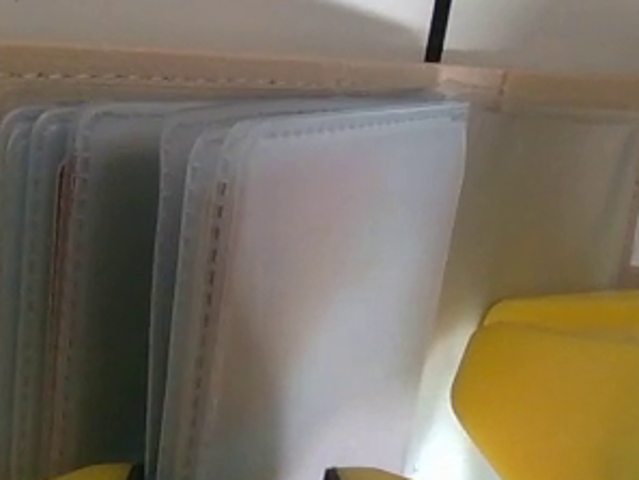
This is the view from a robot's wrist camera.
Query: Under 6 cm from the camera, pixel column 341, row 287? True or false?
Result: false
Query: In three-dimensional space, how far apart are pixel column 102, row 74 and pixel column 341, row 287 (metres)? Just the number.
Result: 0.038
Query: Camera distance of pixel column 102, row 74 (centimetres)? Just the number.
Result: 9.0
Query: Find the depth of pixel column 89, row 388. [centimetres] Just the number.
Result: 9.2
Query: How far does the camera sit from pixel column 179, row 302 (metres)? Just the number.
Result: 0.084
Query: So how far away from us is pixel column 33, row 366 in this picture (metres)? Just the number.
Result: 0.090
